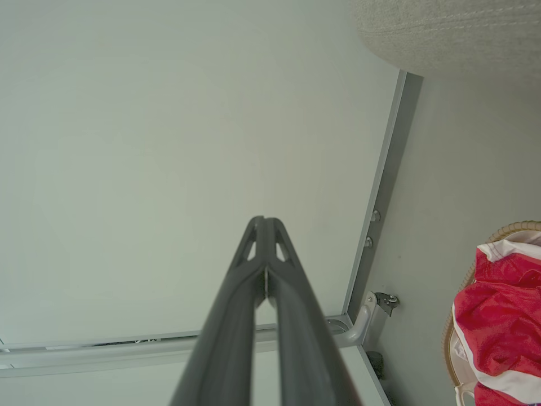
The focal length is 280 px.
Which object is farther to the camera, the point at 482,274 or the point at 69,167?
the point at 69,167

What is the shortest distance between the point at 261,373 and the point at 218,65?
2.671 feet

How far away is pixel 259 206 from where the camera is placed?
75.7 cm

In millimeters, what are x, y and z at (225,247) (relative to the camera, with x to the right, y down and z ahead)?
(-132, 132, 803)

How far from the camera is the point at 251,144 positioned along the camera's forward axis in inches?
26.40

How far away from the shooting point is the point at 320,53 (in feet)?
1.965

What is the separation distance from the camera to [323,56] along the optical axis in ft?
1.975

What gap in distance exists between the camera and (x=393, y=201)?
0.825 m

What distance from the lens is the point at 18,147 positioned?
580 mm

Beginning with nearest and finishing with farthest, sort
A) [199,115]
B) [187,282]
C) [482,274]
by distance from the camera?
[482,274] → [199,115] → [187,282]

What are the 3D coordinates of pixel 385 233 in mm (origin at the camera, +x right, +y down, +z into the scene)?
(351, 93, 865)

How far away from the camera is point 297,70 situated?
0.608 metres

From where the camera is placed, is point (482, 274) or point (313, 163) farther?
point (313, 163)

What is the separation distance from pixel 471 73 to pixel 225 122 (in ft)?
1.619

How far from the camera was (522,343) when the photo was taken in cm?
33.1

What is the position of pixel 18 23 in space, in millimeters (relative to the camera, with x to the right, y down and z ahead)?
(-488, -349, 480)

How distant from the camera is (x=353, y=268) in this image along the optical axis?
36.18 inches

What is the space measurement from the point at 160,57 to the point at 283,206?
461 mm

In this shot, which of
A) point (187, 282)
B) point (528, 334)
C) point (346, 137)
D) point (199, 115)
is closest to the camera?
point (528, 334)

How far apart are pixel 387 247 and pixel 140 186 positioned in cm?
72.9

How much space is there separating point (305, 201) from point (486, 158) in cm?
40.0

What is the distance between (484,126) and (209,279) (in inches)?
30.58

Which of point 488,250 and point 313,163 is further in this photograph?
point 313,163
